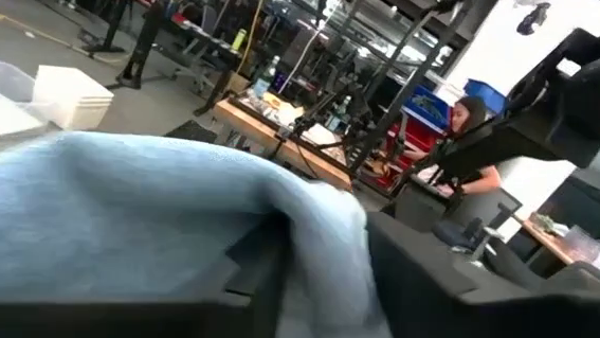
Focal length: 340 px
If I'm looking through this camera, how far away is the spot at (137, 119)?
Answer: 2697 mm.
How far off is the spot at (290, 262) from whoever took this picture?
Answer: 96 mm.
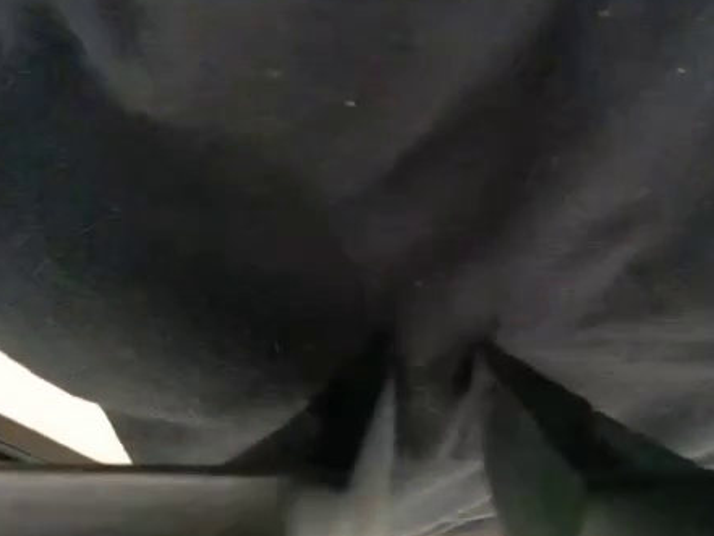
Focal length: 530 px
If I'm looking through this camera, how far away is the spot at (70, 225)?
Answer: 91 mm.
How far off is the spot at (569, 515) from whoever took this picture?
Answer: 60 mm.
